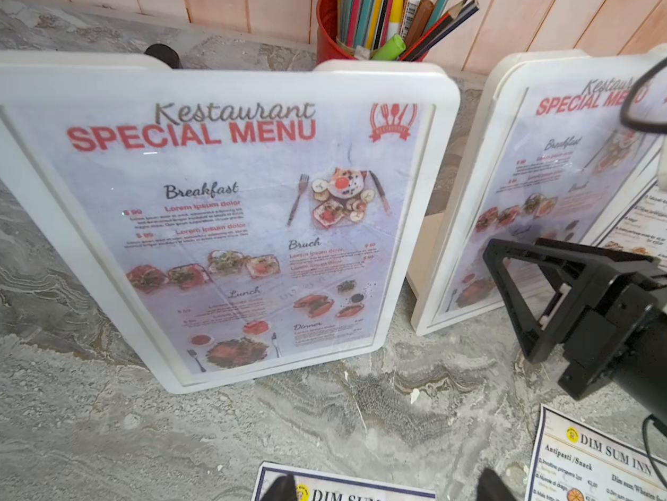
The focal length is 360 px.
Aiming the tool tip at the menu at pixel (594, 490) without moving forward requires seven inches right and eight inches down.
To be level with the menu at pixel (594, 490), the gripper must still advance six inches.
